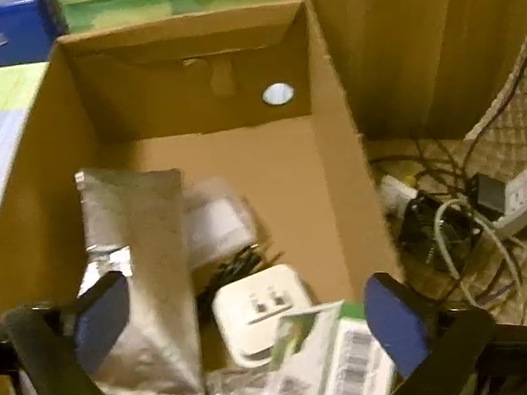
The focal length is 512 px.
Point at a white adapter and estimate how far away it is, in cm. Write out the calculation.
Location: (260, 307)
Edge pixels: (220, 335), (310, 296)
Span in the image = sqrt((310 - 220)^2 + (335 - 296)^2) = 98 px
Real span: about 6.4 cm
Depth = focal length * real span / span in the image = 512 * 6.4 / 98 = 33.4 cm
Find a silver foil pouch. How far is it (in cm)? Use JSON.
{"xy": [140, 266], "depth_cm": 29.9}
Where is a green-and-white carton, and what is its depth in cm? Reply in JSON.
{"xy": [330, 355], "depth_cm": 19.0}
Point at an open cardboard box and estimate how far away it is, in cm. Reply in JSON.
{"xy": [25, 165], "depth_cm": 32.2}
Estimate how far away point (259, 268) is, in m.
0.384
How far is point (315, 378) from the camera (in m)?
0.189
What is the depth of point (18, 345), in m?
0.075
